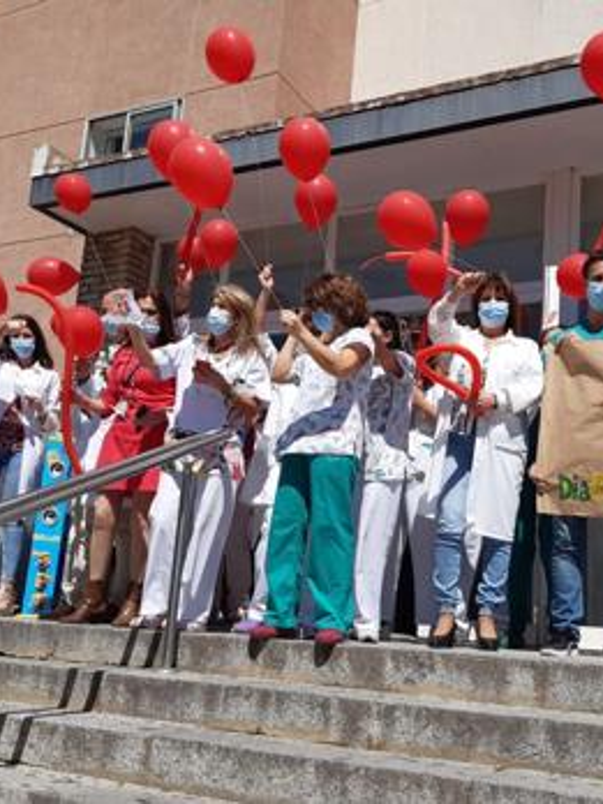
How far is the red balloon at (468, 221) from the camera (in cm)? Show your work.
Edge pixels: (467, 188), (467, 245)
Real span ≈ 32.5 cm
Span in pixels = 245 − 188 = 57 px
Focal length ≈ 1010 px
Depth = focal length × real span ÷ span in pixels = 1010 × 32.5 ÷ 57 = 575.9 cm
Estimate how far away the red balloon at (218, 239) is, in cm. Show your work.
Edge pixels: (218, 217), (218, 268)
Real span ≈ 32.1 cm
Span in pixels = 268 − 217 = 51 px
Depth = focal length × real span ÷ span in pixels = 1010 × 32.1 ÷ 51 = 635.7 cm
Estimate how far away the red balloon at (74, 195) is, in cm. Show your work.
Edge pixels: (76, 172), (76, 214)
Real span ≈ 31.9 cm
Span in pixels = 214 − 172 = 42 px
Depth = focal length × real span ÷ span in pixels = 1010 × 31.9 ÷ 42 = 767.1 cm
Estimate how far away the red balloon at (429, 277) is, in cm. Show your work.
Edge pixels: (429, 249), (429, 300)
Real span ≈ 27.3 cm
Span in pixels = 300 − 249 = 51 px
Depth = focal length × real span ÷ span in pixels = 1010 × 27.3 ÷ 51 = 540.6 cm
